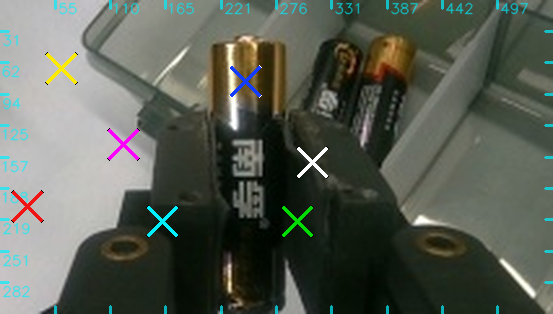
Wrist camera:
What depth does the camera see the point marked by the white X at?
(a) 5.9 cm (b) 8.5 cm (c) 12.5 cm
(b) 8.5 cm
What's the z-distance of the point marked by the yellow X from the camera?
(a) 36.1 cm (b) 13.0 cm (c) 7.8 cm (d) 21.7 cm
(d) 21.7 cm
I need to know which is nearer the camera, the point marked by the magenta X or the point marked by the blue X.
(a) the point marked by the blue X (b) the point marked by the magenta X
(a) the point marked by the blue X
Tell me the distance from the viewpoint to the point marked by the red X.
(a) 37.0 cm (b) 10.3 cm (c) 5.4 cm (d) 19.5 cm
(d) 19.5 cm
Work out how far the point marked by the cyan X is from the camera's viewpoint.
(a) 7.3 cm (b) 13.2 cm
(a) 7.3 cm
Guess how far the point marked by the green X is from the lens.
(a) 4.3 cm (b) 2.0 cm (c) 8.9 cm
(c) 8.9 cm
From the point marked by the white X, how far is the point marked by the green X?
1.0 cm
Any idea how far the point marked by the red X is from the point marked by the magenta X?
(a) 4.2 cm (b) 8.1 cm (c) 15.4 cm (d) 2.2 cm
(a) 4.2 cm
